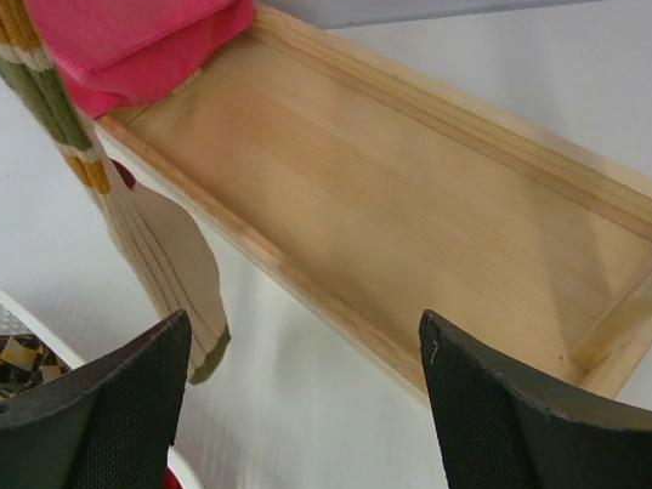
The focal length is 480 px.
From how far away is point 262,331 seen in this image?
0.41 m

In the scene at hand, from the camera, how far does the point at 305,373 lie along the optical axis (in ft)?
1.28

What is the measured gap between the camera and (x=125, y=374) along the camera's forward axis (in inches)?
3.72

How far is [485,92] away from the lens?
1.642 feet

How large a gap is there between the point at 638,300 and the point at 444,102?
0.830ft

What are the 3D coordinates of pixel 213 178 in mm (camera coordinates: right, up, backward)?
(-120, 69, -500)

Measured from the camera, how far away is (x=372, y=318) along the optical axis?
1.304ft

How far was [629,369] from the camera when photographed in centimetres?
30.2

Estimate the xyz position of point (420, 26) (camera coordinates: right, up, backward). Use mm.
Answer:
(111, 258, -567)

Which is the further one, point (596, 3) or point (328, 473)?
point (596, 3)

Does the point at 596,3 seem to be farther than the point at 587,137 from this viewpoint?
Yes

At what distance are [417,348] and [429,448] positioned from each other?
0.07 metres

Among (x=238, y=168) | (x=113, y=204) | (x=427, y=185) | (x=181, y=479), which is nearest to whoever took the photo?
(x=113, y=204)

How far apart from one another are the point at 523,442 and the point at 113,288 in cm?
45.6

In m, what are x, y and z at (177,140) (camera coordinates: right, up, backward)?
(-0.169, 0.119, -0.537)

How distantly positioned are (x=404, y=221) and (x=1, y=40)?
0.36 m

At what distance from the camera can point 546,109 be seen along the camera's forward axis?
18.78 inches

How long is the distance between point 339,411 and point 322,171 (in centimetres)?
23.3

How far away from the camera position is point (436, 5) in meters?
0.58

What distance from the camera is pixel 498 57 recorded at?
1.710 feet

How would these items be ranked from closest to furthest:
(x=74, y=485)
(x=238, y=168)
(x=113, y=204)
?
(x=74, y=485) → (x=113, y=204) → (x=238, y=168)

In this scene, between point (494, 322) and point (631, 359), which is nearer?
point (631, 359)

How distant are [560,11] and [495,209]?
277mm
